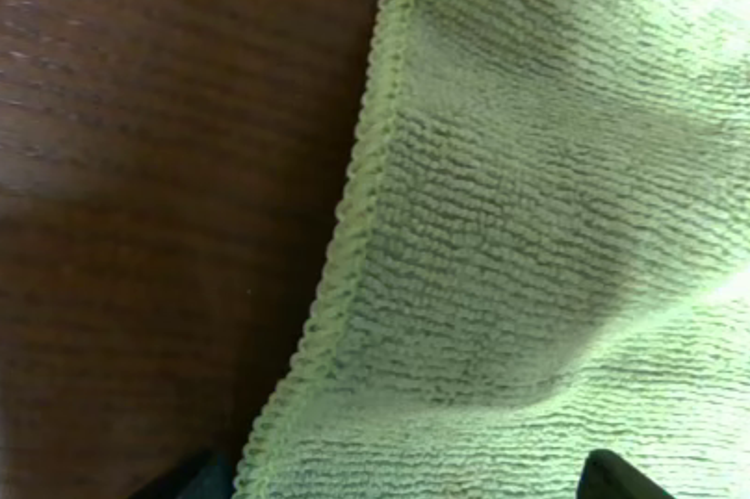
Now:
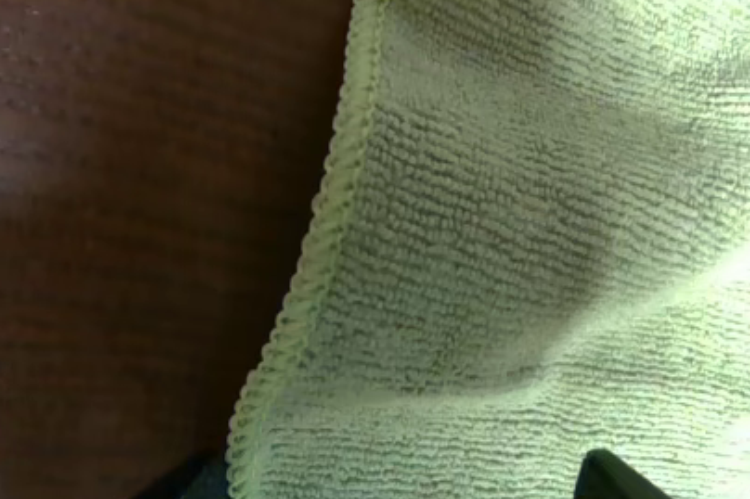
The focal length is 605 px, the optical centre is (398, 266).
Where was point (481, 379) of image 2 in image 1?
[512, 389]
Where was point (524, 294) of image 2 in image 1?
[550, 299]
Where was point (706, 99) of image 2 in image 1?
[735, 100]
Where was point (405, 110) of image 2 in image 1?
[427, 117]
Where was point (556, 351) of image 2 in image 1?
[585, 358]
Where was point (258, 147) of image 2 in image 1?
[289, 153]
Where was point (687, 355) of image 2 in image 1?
[714, 352]
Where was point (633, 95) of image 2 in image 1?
[660, 98]
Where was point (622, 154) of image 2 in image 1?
[648, 157]
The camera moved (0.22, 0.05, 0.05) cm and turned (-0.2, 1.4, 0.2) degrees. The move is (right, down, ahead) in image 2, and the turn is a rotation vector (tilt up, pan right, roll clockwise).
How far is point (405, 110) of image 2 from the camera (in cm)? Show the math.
Match in image 1: (427, 117)
Lens distortion: small
With the camera's turn undone = (427, 117) rotated by (0.2, -1.4, -0.2) degrees = (412, 115)
Shift in x = 412 - 405 = 7 px, too small to triangulate
Estimated depth ≈ 9.7 cm
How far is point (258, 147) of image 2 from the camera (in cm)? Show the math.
Match in image 1: (289, 153)
Lens distortion: small
With the camera's turn undone = (289, 153) rotated by (0.2, -1.4, -0.2) degrees = (273, 151)
Shift in x = 273 - 258 = 15 px
Pixels from centre = 273 - 398 = -125 px
Depth = (focal length · move right - pixels from centre · move ahead) / shift = (605 · 0.22 - (-125) · 0.05) / 15 = (133.1 - (-6.25)) / 15 = 139.35 / 15 = 9.3 cm
